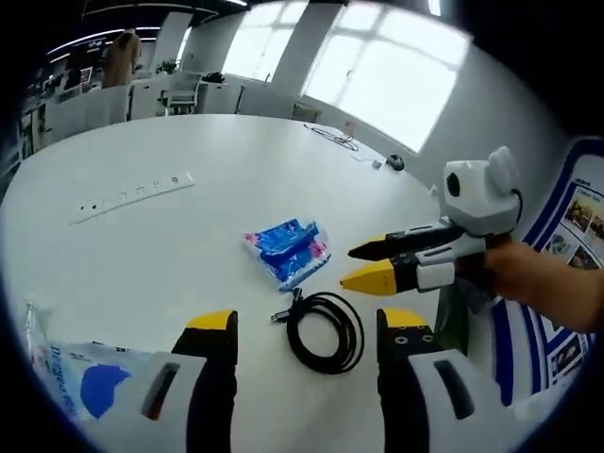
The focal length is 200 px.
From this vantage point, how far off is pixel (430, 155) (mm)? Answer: It's 1706 mm away.
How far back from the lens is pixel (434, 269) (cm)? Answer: Roughly 12.7 cm from the viewpoint.
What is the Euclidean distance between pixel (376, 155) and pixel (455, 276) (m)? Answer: roughly 1.546 m
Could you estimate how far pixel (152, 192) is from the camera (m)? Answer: Pixel (152, 192) sits about 0.300 m away.
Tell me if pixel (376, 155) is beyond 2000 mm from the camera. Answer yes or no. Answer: No.
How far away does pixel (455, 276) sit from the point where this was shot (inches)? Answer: Close to 5.0 in.
